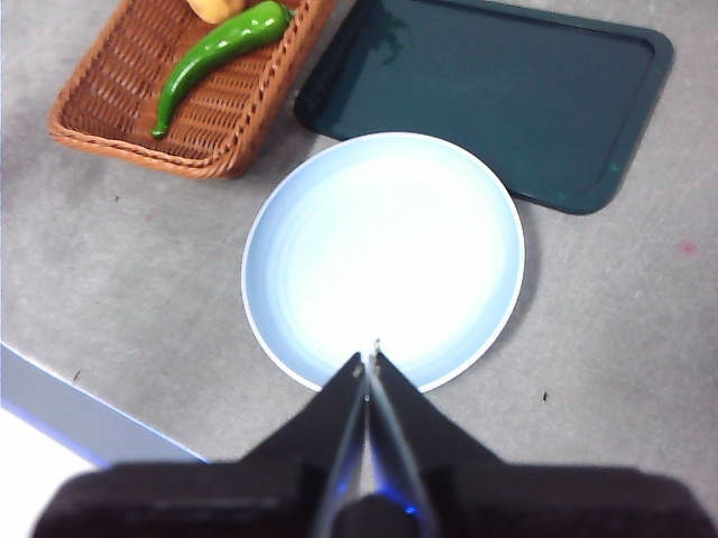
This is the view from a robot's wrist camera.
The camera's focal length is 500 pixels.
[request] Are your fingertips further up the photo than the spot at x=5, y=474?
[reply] Yes.
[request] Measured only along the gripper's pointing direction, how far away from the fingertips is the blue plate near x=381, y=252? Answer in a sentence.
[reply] The forward offset of the blue plate near x=381, y=252 from the gripper's fingertips along the gripper's axis is 25.1cm.
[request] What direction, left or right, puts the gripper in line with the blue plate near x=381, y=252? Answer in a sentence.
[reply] In this image, the blue plate near x=381, y=252 sits on the gripper's right.
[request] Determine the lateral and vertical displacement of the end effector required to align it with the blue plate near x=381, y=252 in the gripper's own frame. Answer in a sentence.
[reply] The in-plane displacement from the gripper axis to the blue plate near x=381, y=252 amounts to 1.0cm to the right and 5.4cm down.
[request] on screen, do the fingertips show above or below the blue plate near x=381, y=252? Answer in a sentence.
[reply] In the picture, the fingertips are below the blue plate near x=381, y=252.
